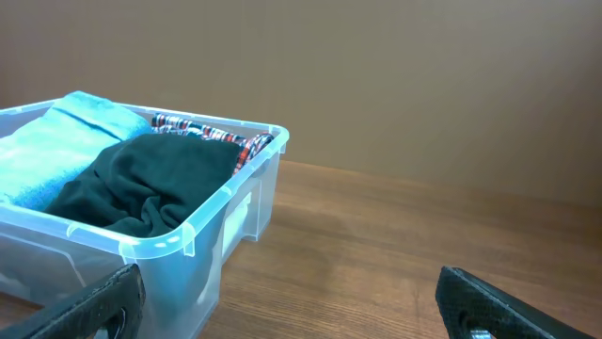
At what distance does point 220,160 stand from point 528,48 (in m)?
0.504

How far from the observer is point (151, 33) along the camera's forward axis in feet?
1.990

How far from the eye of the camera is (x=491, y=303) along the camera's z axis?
7.2 cm

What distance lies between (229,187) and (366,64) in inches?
15.31

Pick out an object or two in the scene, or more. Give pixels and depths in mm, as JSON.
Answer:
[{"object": "plain brown wall", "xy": [423, 75], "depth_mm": 524}, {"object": "container", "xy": [202, 226], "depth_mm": 209}]

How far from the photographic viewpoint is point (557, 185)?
21.61 inches

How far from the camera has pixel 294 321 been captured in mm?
298

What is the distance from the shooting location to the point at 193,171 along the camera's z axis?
26.8cm

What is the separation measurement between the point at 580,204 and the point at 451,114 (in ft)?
0.955

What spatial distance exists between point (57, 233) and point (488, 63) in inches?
23.31

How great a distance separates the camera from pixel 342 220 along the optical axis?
1.514 ft

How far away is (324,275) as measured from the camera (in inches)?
14.01

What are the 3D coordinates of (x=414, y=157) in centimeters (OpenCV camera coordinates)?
(22.5, -2.1, 59.1)

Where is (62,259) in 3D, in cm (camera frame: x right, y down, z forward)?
(-17.5, 6.8, 22.4)

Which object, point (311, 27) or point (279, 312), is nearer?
point (279, 312)

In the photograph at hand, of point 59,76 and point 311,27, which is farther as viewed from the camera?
point 59,76

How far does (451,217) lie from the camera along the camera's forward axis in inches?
19.20

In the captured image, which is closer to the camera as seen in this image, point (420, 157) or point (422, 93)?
point (422, 93)
